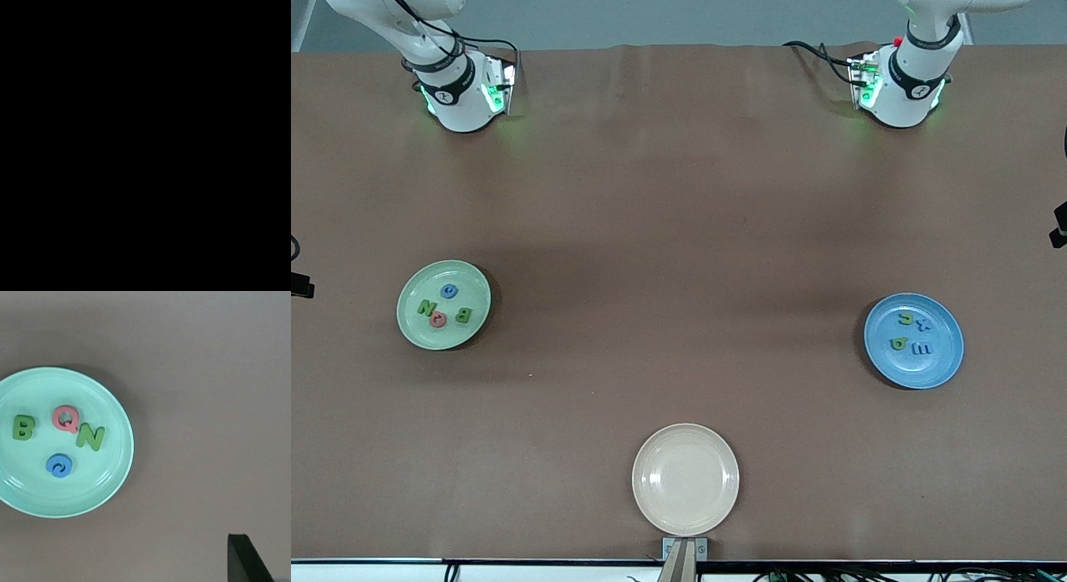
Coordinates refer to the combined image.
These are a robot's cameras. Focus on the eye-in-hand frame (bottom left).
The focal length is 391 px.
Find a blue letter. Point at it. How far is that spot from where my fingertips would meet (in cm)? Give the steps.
Where the fingertips would meet: at (112, 542), depth ≈ 16.4 cm
Blue letter: at (58, 466), depth ≈ 49.6 cm
Ahead = object depth − fingertip depth = 49.6 − 16.4 = 33.2 cm
Right of the fingertips ≈ -9.0 cm
Down from the fingertips ≈ 2.5 cm
Straight-line distance = √(ahead² + right² + down²) = √(33.2² + (-9.0)² + 2.5²) = 34.5 cm
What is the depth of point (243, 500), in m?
0.531
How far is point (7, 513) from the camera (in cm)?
52.5
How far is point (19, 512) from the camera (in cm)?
52.5
